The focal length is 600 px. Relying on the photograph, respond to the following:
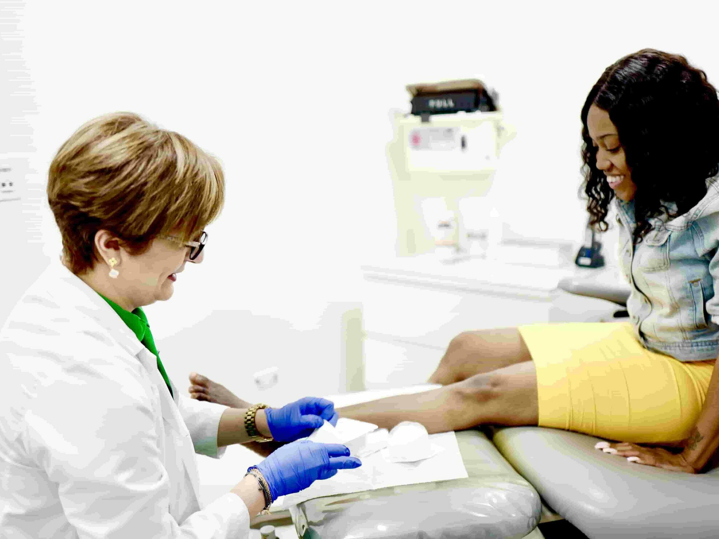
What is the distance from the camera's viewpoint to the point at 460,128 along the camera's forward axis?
100 inches

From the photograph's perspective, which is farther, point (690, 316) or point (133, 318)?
point (690, 316)

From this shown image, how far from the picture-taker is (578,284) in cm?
181

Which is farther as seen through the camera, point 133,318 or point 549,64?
point 549,64

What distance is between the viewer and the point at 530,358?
153 cm

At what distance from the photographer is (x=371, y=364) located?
101 inches

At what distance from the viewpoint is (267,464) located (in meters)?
1.00

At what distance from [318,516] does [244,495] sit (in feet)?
0.54

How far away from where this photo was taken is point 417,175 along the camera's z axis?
280cm

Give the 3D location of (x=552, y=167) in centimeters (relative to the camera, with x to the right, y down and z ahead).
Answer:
(82, -43, 254)

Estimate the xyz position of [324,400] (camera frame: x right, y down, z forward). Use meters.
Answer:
(-0.08, 0.29, 1.32)

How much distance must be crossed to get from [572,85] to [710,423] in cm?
166

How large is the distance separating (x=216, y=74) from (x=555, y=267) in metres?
1.51

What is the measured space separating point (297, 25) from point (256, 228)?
0.80 meters

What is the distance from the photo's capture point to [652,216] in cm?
128

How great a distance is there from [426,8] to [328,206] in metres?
0.99

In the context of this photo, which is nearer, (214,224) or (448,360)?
(448,360)

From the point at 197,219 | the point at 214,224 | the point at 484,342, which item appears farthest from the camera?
the point at 214,224

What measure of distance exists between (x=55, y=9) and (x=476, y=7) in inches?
65.7

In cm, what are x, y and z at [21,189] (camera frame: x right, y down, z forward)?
(-87, -21, 158)

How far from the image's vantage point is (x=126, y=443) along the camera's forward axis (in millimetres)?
774

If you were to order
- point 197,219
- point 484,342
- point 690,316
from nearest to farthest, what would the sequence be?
point 197,219 → point 690,316 → point 484,342

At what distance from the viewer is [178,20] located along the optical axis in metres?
1.93
